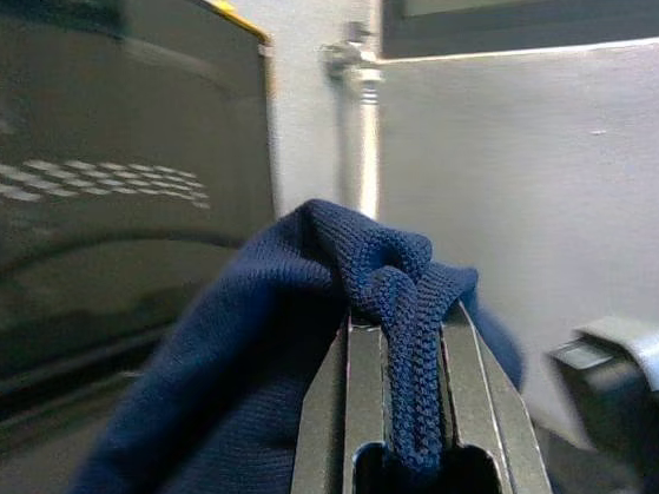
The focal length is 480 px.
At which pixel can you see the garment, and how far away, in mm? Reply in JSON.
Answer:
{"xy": [409, 300], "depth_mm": 84}

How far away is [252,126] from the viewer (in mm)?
473

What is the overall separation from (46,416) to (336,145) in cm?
54.8

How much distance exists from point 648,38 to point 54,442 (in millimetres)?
712

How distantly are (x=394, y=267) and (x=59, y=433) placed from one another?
0.378 metres

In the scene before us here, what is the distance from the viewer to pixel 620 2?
1.795 feet

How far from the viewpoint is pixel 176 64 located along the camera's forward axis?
0.401 metres

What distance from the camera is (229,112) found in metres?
0.450

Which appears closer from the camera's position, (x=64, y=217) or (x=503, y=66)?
(x=64, y=217)

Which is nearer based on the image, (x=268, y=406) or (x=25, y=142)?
(x=268, y=406)

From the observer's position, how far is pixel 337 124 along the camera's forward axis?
759 millimetres

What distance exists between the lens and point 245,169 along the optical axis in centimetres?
47.6

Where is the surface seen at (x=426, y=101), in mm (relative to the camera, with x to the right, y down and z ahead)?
(148, -222, 731)

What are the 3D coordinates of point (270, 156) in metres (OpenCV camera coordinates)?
(-0.061, -0.094, 0.497)

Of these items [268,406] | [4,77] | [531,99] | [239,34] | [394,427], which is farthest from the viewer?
[531,99]

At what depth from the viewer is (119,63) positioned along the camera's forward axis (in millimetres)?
368

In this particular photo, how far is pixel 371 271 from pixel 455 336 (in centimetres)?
2.0

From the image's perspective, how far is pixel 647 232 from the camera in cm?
57.9
